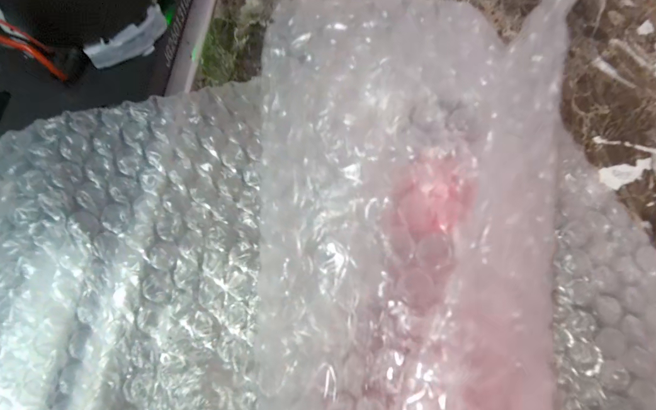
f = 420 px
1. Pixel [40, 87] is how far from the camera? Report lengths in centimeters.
19.1 cm
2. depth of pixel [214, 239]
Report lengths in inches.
6.8 in
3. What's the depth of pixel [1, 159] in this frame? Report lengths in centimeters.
17.9 cm
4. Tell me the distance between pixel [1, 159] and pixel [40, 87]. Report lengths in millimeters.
31 mm
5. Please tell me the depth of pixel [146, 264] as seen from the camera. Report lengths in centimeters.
17.0 cm
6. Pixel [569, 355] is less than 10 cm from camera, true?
no
